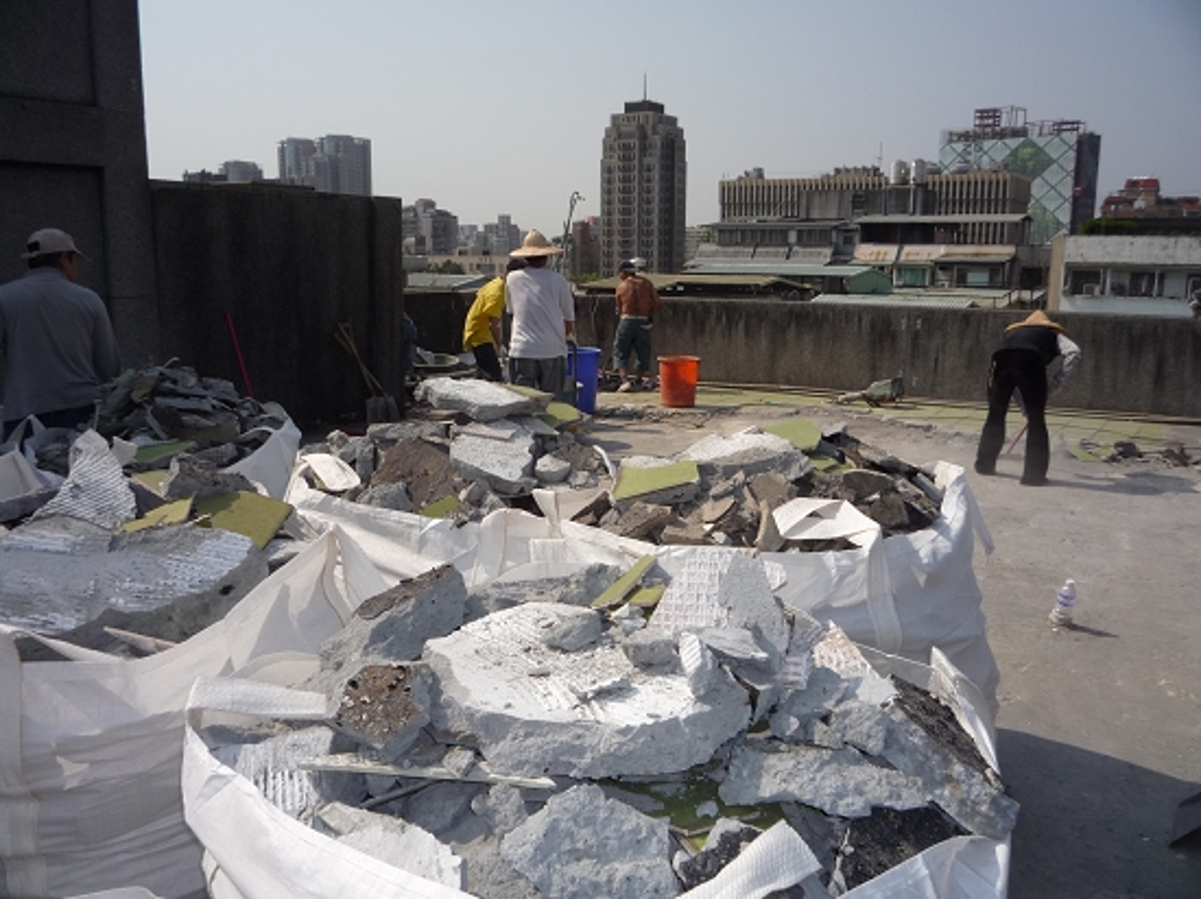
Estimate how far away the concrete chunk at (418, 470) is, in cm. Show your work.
Endpoints: (370, 482), (455, 481)
True span ≈ 25.8 cm
Apparent span = √((455 − 370)² + (482 − 481)²) = 85 px
Focal length ≈ 1040 px
Depth = focal length × true span ÷ apparent span = 1040 × 25.8 ÷ 85 = 315.7 cm
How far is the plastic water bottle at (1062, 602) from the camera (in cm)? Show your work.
Endpoints: (1067, 578), (1061, 625)
True span ≈ 21.5 cm
Apparent span = √((1067 − 1061)² + (625 − 578)²) = 47 px
Depth = focal length × true span ÷ apparent span = 1040 × 21.5 ÷ 47 = 475.7 cm
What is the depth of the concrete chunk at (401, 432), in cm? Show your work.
Endpoints: (366, 433), (446, 434)
True span ≈ 27.9 cm
Apparent span = √((446 − 366)² + (434 − 433)²) = 80 px
Depth = focal length × true span ÷ apparent span = 1040 × 27.9 ÷ 80 = 362.7 cm
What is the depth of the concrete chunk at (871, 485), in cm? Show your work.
Endpoints: (844, 488), (888, 475)
True span ≈ 13.1 cm
Apparent span = √((888 − 844)² + (488 − 475)²) = 46 px
Depth = focal length × true span ÷ apparent span = 1040 × 13.1 ÷ 46 = 296.2 cm
